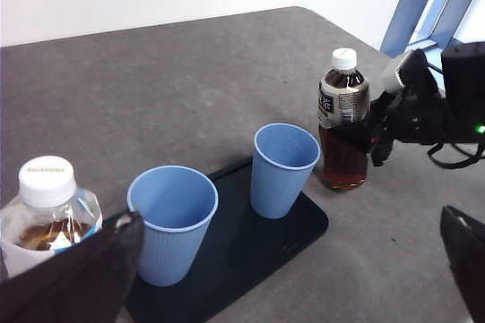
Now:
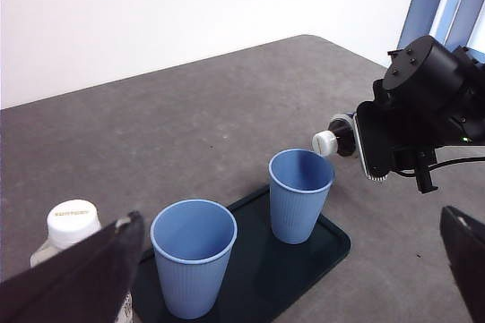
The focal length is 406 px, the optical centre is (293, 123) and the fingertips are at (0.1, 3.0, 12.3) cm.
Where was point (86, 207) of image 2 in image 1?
[62, 164]
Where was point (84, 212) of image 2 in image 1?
[60, 170]
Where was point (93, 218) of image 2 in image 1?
[70, 177]
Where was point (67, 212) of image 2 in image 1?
[41, 168]
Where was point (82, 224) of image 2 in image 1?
[58, 182]
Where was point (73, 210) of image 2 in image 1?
[47, 167]
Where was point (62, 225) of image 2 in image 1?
[35, 183]
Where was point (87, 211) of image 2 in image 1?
[63, 169]
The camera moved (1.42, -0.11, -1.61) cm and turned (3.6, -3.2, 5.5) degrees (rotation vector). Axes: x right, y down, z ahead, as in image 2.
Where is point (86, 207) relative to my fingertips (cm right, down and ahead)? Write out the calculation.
Match in image 1: (62, 164)
Lens distortion: small
Corrected for the turn = (62, 164) rotated by (-3.6, 3.2, -5.5) degrees = (95, 209)
Parallax in x = 95 − 86 = 9 px, too small to triangulate
Estimated depth ≈ 28.4 cm
Right of the camera = (x − centre x) × depth / focal length = (86 − 293) × 28.4 / 406 = -14.5 cm
Down from the camera = (y − centre y) × depth / focal length = (207 − 123) × 28.4 / 406 = 5.9 cm
Offset = (right, down, depth) − fingertips = (-14.5, 5.9, 28.4) − (0.1, 3.0, 12.3) = (-14.6, 2.9, 16.1) cm
Between the fingers? no
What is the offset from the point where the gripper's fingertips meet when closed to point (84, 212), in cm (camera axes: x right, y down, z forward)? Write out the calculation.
Match in image 1: (60, 170)
Lens distortion: small, but the parallax is too slight for a reliable depth
Estimated depth ≈ 27.9 cm
Right of the camera ≈ -14.2 cm
Down from the camera ≈ 6.1 cm
Offset = (right, down, depth) − fingertips = (-14.2, 6.1, 27.9) − (0.1, 3.0, 12.3) = (-14.3, 3.1, 15.6) cm
Between the fingers? no
